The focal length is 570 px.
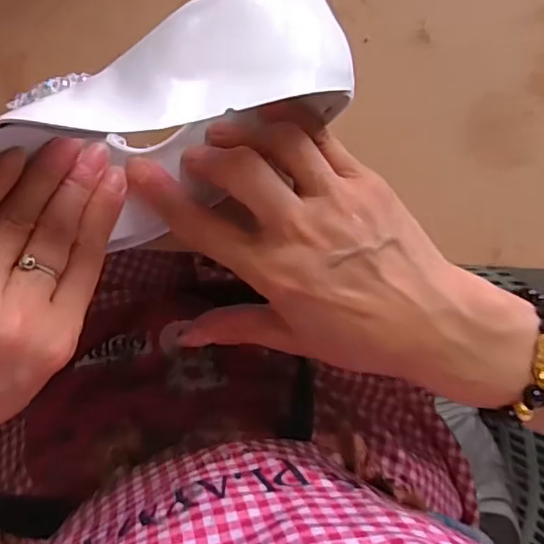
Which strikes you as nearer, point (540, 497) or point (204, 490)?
point (204, 490)

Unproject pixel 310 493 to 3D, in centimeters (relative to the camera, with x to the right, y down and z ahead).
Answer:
(1.3, 8.8, 26.4)

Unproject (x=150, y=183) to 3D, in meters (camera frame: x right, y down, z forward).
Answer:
(-0.056, -0.042, 0.251)

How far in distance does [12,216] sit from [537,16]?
0.28 m

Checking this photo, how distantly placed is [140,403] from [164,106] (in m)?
0.25

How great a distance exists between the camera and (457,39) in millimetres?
287

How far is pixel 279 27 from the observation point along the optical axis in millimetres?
199

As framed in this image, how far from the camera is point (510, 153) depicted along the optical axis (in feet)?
0.99

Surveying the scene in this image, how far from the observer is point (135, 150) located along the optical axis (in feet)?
0.84

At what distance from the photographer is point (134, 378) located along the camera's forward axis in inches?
15.82

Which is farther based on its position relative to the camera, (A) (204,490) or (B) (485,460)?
(B) (485,460)

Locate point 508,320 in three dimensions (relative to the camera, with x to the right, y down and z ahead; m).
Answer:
(0.093, 0.016, 0.256)

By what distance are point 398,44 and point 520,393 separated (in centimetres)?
16.5

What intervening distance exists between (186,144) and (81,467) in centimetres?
21.5

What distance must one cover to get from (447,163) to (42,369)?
209mm

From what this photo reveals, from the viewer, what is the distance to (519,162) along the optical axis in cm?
30.4

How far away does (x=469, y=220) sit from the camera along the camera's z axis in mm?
298

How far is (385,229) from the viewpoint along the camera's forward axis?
0.823ft

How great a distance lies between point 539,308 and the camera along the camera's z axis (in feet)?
0.87

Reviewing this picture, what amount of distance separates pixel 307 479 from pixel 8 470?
22.5 centimetres
